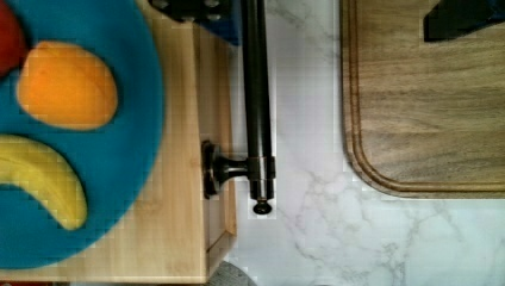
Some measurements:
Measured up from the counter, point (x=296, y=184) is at 0.0 cm.
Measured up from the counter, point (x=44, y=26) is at 14.0 cm.
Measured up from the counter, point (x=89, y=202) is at 13.7 cm.
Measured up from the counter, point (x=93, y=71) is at 17.2 cm.
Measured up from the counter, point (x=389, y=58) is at 1.6 cm.
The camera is 39.3 cm above the counter.
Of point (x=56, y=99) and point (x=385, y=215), point (x=385, y=215) is lower.
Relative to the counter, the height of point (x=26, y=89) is 19.0 cm.
